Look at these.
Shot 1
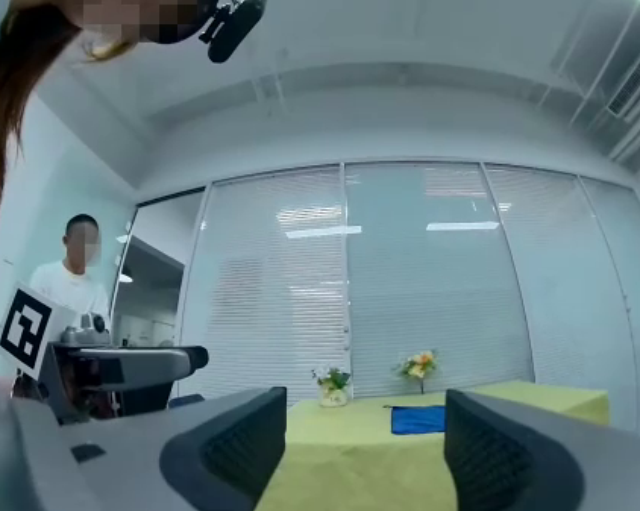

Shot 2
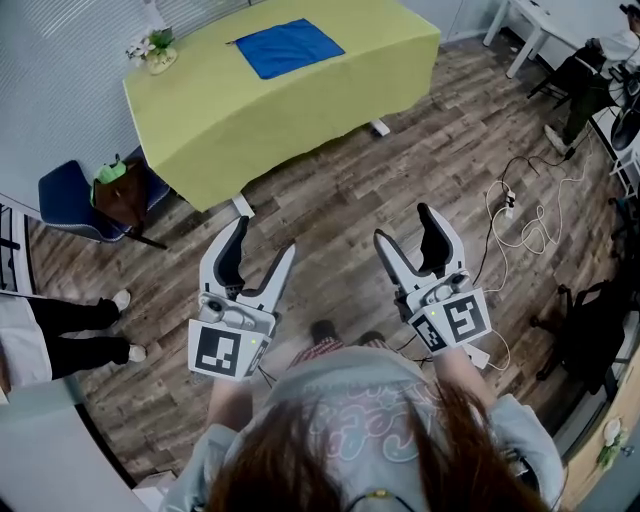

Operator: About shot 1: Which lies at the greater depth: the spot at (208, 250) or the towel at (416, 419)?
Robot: the spot at (208, 250)
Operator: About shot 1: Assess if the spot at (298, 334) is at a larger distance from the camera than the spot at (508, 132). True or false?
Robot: false
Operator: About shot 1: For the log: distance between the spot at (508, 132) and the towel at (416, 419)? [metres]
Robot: around 2.4 metres
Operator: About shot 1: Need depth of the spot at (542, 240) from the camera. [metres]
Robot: around 1.1 metres
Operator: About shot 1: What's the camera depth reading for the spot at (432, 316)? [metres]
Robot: around 1.1 metres
